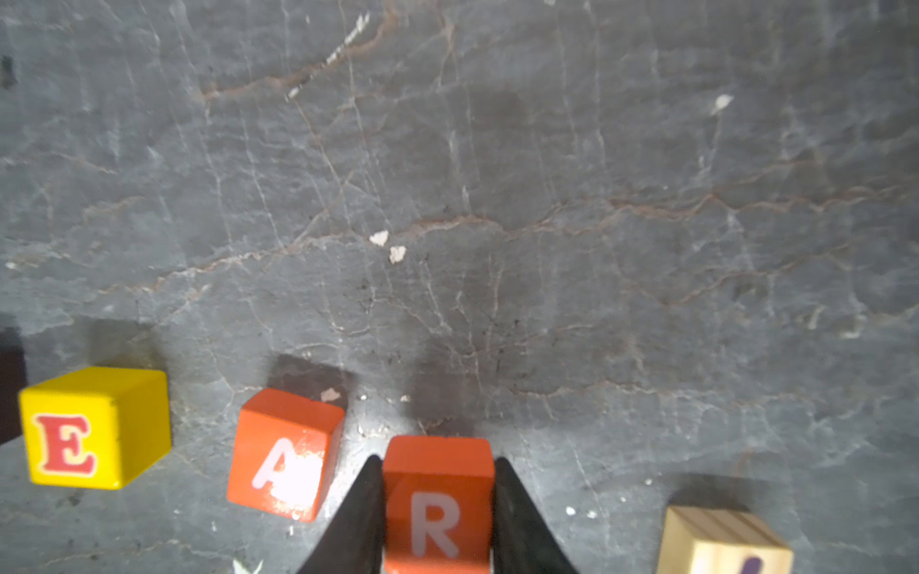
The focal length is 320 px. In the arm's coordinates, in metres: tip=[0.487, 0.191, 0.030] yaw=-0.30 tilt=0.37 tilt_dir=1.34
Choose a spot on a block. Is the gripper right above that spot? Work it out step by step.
Block: at (283, 454)
Where the gripper would land: (444, 470)
Gap right in the image ≈ -0.051 m
Gap up in the image ≈ 0.002 m
Image right, in the arm's axes = (cos(yaw), sin(yaw)) = (cos(-0.30), sin(-0.30)) = (0.955, -0.296)
Image up, in the arm's axes = (-sin(yaw), cos(yaw)) = (0.296, 0.955)
Move = gap right × image right + gap up × image up = -0.051 × (0.955, -0.296) + 0.002 × (0.296, 0.955) = (-0.048, 0.017) m
Target = tip + move = (0.487, 0.191) + (-0.048, 0.017) = (0.439, 0.208) m
Length of the move = √((-0.048)² + 0.017²) = 0.051 m
Lined up (within 0.02 m)? 0.051 ≥ 0.02, so no
